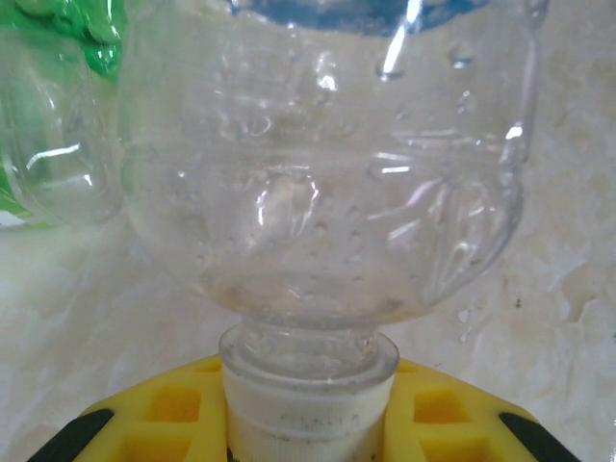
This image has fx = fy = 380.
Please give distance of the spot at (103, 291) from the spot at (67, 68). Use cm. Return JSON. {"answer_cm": 8.6}
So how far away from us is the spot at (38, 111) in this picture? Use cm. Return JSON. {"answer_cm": 11.2}
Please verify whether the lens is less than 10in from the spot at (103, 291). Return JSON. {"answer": true}
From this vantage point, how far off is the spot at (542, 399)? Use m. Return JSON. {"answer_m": 0.222}
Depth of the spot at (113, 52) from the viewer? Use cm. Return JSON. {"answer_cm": 14.6}
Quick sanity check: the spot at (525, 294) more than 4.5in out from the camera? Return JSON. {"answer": true}
